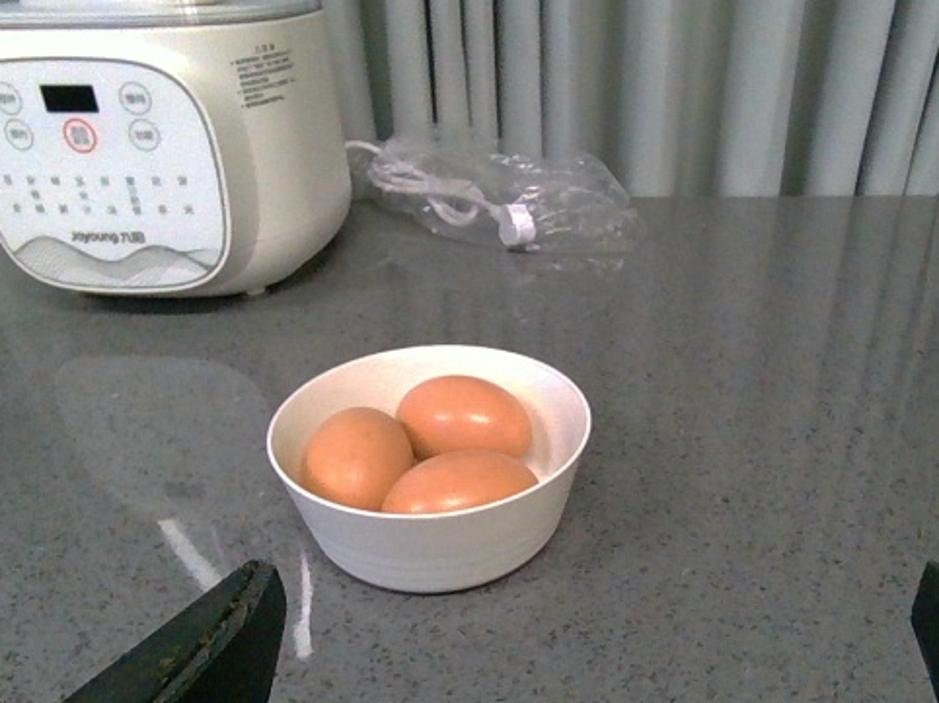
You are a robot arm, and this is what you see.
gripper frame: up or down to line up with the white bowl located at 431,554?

down

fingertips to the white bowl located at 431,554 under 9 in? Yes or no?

yes

